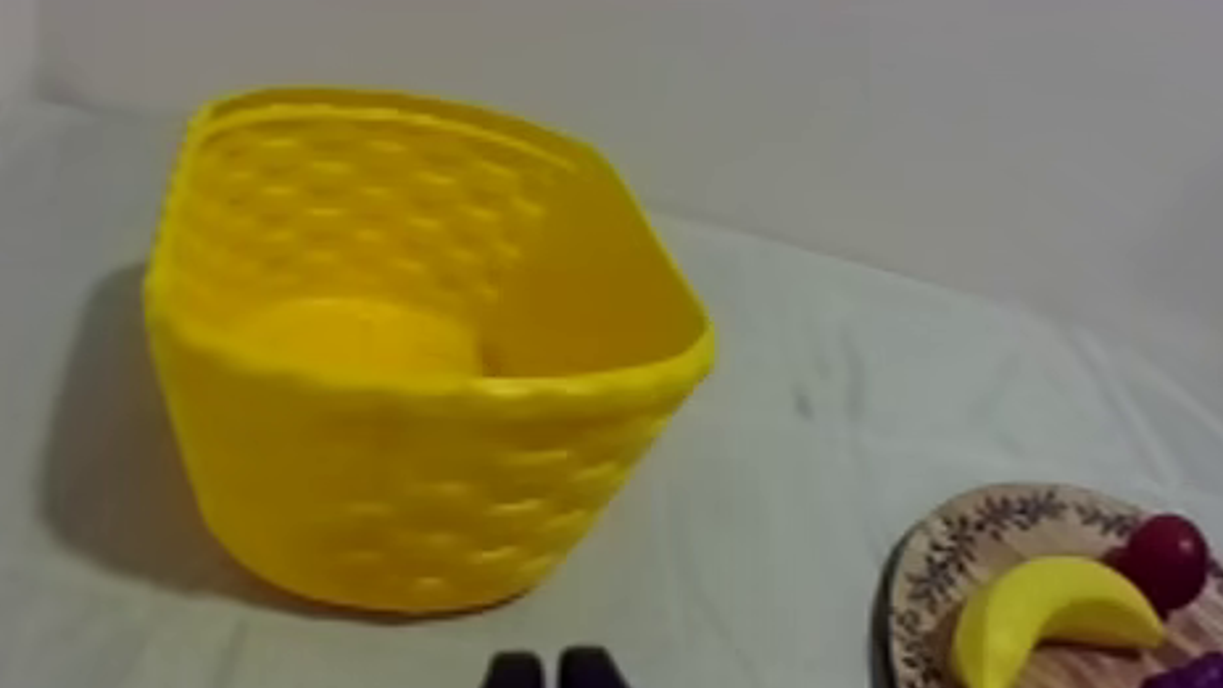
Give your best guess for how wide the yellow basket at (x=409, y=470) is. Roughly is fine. 17 cm
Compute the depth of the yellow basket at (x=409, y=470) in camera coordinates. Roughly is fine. 31 cm
